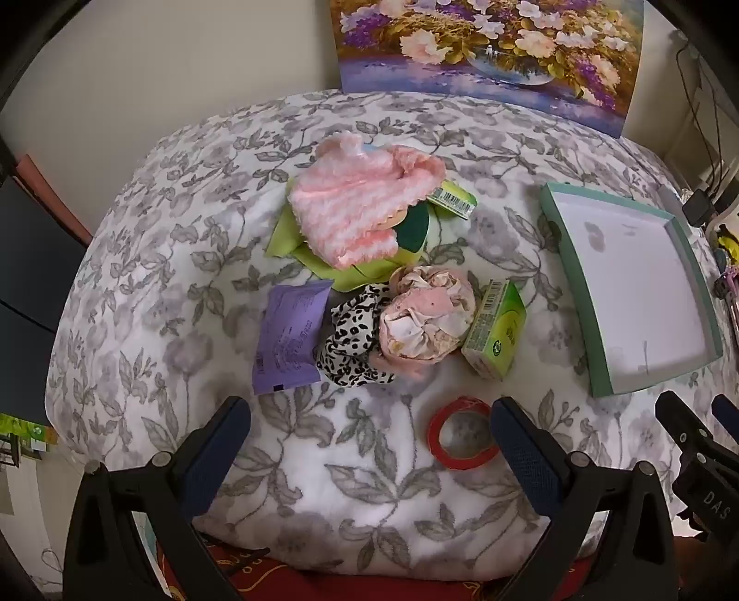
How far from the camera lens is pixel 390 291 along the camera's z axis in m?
0.213

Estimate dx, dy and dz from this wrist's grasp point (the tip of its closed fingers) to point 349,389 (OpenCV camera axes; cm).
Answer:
(-1.4, 2.1, 8.5)

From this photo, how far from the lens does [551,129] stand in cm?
32.5

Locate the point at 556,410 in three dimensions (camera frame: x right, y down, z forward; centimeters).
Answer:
(15.6, 7.7, 18.9)

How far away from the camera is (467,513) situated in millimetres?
167

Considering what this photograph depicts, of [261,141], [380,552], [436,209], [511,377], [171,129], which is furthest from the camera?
[171,129]

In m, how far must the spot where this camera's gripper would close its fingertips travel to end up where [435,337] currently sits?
0.074

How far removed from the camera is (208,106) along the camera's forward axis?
439 mm

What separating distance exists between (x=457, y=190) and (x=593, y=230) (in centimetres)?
18.6

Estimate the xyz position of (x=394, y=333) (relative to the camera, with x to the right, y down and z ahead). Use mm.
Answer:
(17, 10, 183)

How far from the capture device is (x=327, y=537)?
0.169 m

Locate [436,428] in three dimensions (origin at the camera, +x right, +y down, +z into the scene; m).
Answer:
(0.048, 0.078, 0.185)

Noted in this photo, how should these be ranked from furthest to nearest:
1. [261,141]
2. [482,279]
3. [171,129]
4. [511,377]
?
[171,129] > [261,141] > [482,279] > [511,377]

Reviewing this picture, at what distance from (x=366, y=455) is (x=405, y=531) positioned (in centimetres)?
7.0

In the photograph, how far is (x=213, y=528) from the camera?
0.569ft

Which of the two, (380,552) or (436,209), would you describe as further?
(436,209)

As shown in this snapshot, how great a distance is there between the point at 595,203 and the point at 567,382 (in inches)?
9.31

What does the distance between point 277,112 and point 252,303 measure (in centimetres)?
40.0

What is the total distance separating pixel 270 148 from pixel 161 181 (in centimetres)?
23.6

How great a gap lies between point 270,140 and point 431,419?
438 millimetres

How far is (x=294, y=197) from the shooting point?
8.62 inches

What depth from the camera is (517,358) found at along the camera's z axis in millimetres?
211

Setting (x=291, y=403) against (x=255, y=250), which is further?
(x=255, y=250)

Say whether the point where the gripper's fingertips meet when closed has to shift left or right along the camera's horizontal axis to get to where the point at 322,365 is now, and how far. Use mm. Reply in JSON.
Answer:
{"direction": "left", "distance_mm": 33}

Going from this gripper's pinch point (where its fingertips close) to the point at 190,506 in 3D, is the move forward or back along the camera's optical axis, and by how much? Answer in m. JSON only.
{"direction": "back", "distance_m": 0.076}

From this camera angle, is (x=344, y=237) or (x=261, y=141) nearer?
(x=344, y=237)

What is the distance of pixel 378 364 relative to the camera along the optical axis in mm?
178
